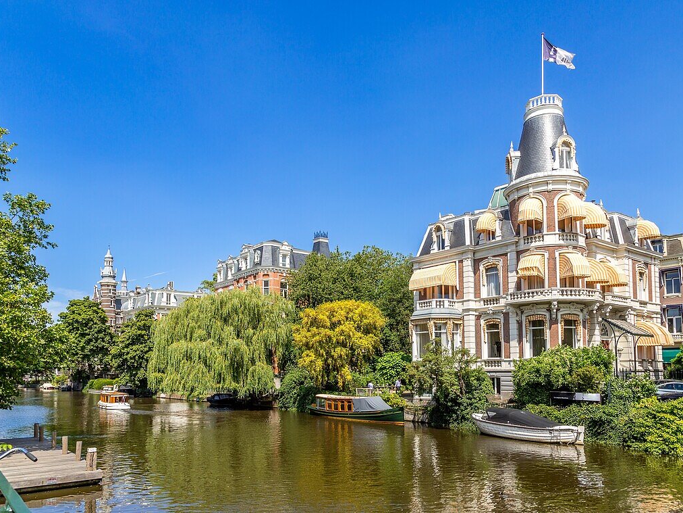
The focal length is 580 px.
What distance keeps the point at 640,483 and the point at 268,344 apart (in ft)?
106

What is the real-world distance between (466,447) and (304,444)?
8.34m

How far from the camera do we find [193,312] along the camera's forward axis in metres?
49.4

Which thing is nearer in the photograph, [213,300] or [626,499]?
[626,499]

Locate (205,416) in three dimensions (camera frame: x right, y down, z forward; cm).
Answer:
(-1043, 1228, 4490)

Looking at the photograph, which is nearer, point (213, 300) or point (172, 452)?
point (172, 452)

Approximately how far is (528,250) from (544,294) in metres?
3.55

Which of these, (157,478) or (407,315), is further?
(407,315)

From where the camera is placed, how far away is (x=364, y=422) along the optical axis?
39.9 meters

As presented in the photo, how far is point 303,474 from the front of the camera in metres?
23.2

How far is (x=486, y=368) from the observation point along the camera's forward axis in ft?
132

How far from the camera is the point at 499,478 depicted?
73.4 feet

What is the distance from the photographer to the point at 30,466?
69.1 ft

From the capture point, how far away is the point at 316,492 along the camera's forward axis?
66.7 feet

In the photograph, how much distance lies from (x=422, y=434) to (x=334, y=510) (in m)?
16.9

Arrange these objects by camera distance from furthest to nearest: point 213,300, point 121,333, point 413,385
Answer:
1. point 121,333
2. point 213,300
3. point 413,385

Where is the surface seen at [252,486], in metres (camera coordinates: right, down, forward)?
(-3.21, 8.33, 21.15)

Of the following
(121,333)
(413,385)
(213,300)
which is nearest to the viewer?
(413,385)

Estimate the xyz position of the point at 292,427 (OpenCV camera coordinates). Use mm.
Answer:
(-3156, 11020, 37713)

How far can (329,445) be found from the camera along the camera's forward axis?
3040cm

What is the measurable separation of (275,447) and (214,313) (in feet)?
65.2

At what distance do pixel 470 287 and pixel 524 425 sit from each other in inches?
526

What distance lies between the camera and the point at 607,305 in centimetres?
3799
